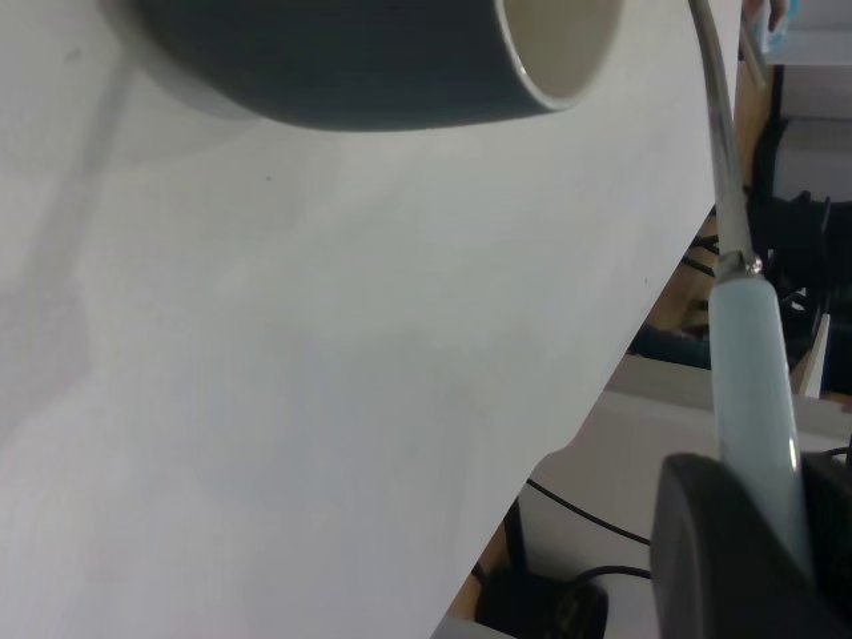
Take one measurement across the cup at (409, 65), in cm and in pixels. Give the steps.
Actual span ≈ 9.7 cm
Opposite edges: (185, 65), (599, 65)
Span in pixels = 599 - 185 = 414 px
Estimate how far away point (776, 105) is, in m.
4.579
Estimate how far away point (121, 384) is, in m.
0.202
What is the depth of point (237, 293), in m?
0.231
